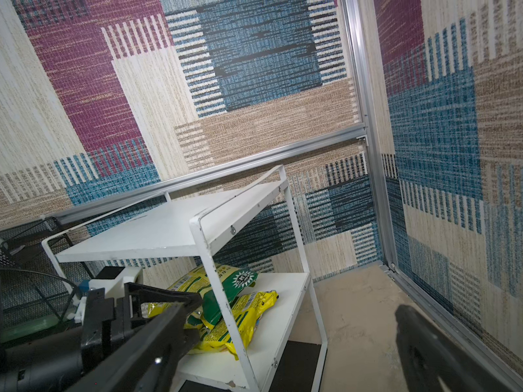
What's the distance from my viewpoint to the bag seen at (253, 304)?
Maybe 32.2 centimetres.
The bag seen at (253, 304) sits on which side of the fingers, left or right?
Left, no doubt.
